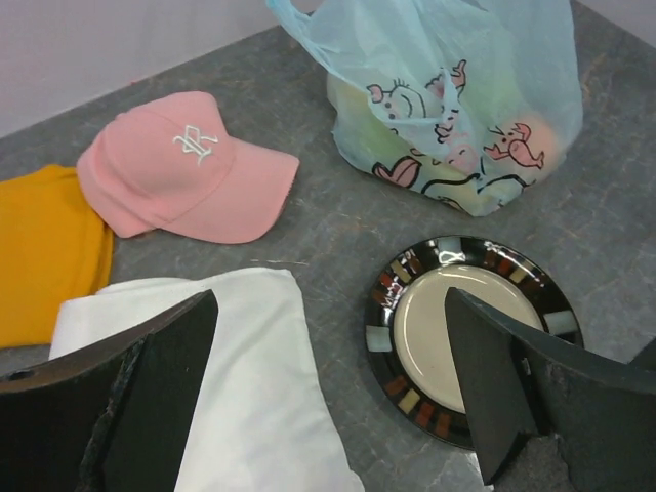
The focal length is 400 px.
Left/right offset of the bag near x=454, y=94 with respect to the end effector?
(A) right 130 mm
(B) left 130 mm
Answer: A
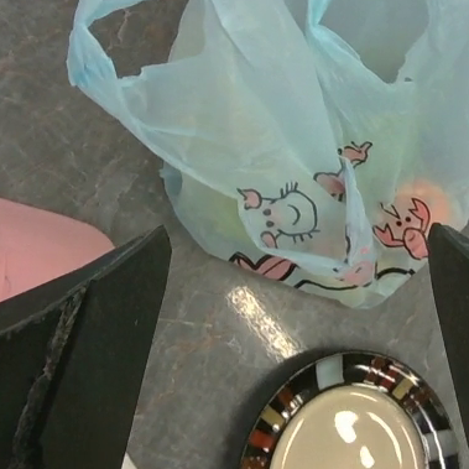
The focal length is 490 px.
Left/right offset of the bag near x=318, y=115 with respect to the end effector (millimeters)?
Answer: Right 13 mm
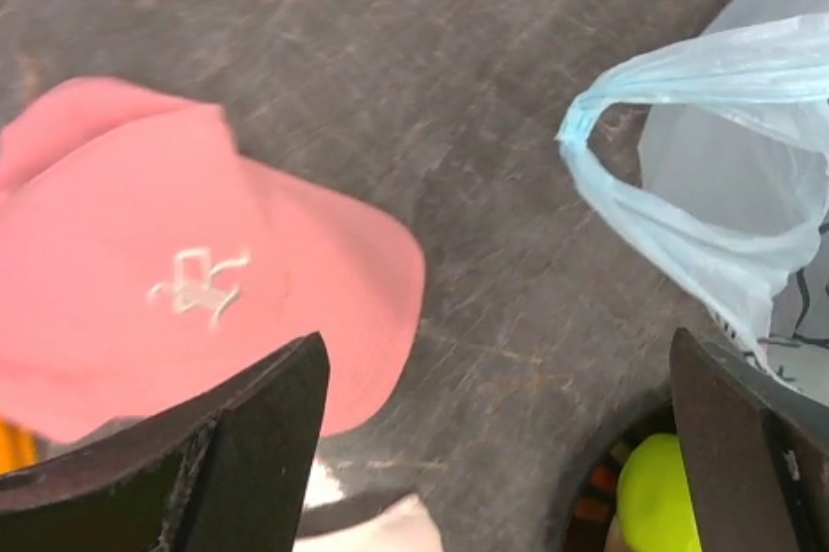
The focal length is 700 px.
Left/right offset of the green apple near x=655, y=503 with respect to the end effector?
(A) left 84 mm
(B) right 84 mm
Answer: B
